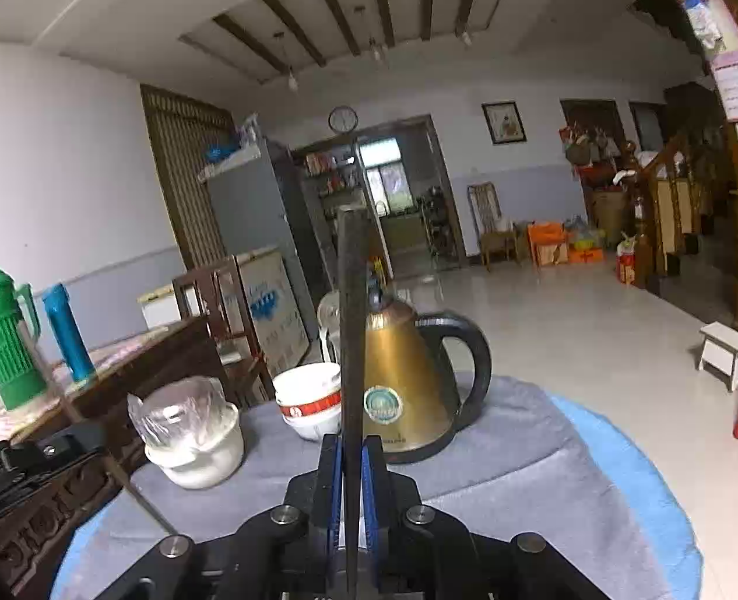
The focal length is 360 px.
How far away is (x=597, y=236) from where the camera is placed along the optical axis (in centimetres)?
357.6

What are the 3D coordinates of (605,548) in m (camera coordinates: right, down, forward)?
(0.240, 0.228, 0.229)

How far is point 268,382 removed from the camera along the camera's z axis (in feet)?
5.248

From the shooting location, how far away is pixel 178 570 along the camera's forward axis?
4.8 cm

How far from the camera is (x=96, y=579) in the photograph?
0.274m

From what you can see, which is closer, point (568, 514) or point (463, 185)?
point (568, 514)

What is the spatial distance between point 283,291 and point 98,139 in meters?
1.726

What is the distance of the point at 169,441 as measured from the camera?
444mm

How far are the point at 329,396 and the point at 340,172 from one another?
4.398m

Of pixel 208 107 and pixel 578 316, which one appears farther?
pixel 208 107

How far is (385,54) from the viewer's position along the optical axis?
133.92 inches

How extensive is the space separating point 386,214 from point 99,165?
3.727 meters

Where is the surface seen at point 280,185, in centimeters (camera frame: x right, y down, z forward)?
(-71.0, -95.4, 278.6)

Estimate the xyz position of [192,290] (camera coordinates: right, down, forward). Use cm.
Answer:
(-86.7, -6.6, 162.7)

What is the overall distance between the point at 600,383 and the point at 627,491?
1.424m

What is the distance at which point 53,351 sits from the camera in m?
1.174

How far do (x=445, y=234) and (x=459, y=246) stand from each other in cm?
38.8

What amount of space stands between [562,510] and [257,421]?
22.64 inches

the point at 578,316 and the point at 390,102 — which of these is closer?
the point at 578,316

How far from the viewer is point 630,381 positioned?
4.424 feet

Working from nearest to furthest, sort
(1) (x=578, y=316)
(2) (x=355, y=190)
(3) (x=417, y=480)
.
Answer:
(3) (x=417, y=480) < (1) (x=578, y=316) < (2) (x=355, y=190)

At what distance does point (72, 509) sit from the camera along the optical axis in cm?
39.1

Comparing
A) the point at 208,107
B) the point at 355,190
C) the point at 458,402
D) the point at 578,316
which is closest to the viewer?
the point at 458,402
